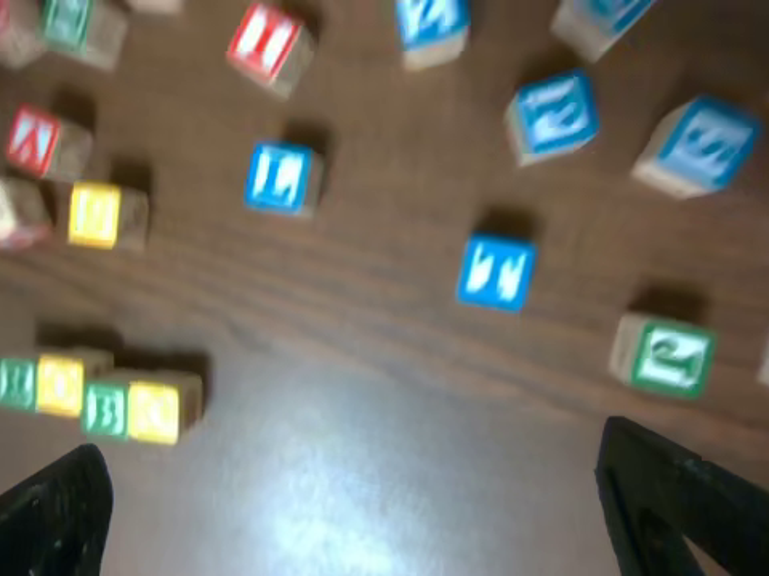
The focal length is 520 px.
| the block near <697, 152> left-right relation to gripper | right |
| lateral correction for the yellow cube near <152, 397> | left |
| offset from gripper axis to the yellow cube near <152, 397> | 10.4 cm to the left / 10.5 cm down |
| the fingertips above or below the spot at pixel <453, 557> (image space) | above |
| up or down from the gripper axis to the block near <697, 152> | up |
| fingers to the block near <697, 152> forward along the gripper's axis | 15.5 cm |
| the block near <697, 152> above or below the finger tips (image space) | above |
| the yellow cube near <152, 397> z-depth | 28.8 cm |
